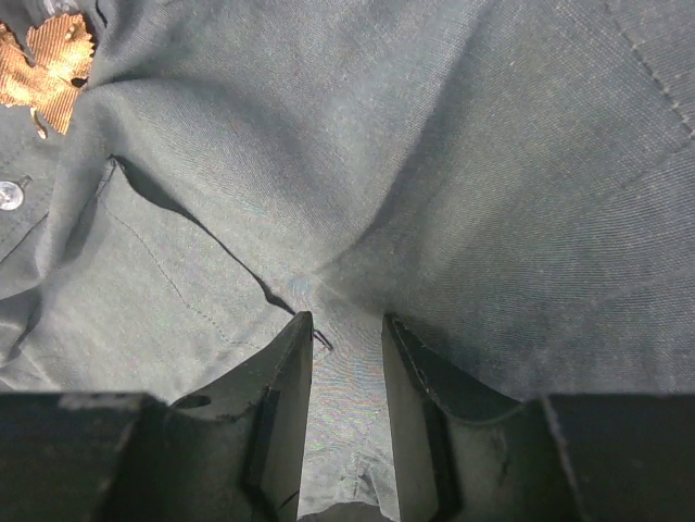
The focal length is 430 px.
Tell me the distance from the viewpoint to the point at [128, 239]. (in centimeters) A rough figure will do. 17 centimeters.
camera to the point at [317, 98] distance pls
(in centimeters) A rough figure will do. 13 centimeters.
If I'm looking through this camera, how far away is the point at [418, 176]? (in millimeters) 124 millimeters.
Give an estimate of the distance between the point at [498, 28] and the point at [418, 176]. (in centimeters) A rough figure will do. 4 centimeters.
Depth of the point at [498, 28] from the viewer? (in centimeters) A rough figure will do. 10 centimeters.
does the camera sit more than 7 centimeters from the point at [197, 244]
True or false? True.
